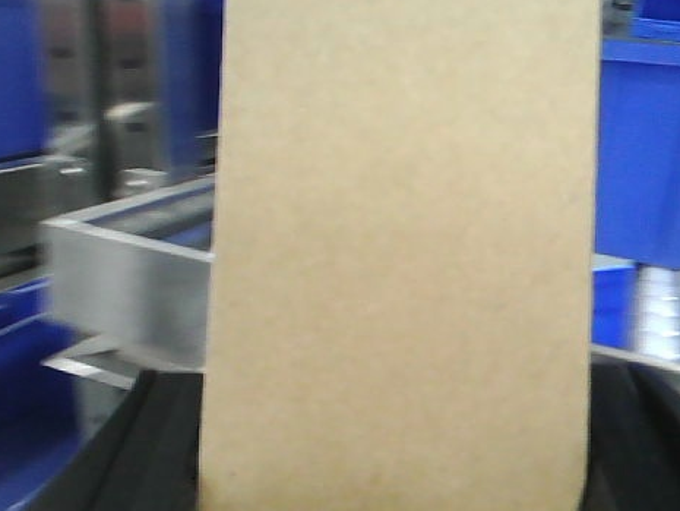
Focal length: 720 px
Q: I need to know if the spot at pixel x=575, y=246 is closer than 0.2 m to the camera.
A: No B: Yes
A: B
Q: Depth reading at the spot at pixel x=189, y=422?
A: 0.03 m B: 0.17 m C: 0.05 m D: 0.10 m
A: D
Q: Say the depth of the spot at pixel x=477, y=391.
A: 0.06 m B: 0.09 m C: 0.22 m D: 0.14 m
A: B
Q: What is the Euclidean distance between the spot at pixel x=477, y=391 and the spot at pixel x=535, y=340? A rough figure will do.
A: 0.01 m
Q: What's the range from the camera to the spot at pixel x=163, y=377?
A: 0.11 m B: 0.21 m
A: A
